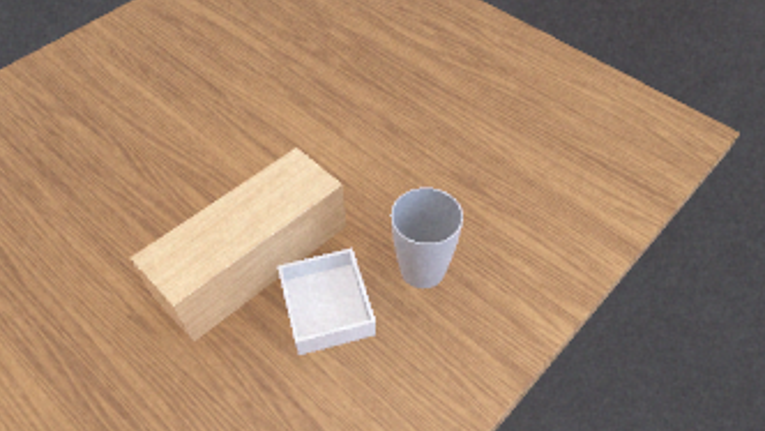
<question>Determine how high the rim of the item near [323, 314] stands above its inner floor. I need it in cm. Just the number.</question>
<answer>2.3</answer>
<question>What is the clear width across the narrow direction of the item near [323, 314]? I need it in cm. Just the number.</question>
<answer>6.6</answer>
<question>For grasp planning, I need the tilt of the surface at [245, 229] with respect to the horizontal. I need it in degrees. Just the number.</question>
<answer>0</answer>
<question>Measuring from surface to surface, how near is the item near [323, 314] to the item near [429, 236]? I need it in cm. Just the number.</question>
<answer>3.7</answer>
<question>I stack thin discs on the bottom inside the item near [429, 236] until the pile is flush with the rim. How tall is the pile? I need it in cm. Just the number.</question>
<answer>8.4</answer>
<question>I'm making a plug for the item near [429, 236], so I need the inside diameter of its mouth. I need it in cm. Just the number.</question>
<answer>6.0</answer>
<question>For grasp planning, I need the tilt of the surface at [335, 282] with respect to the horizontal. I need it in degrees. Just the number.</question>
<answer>2</answer>
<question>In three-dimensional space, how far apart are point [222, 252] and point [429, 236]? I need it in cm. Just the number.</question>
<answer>19.6</answer>
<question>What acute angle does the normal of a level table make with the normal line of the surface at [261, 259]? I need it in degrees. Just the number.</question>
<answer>89</answer>
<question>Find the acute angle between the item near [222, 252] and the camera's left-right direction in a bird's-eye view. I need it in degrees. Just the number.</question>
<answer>44</answer>
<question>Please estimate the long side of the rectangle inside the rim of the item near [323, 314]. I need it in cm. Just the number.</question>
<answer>7.6</answer>
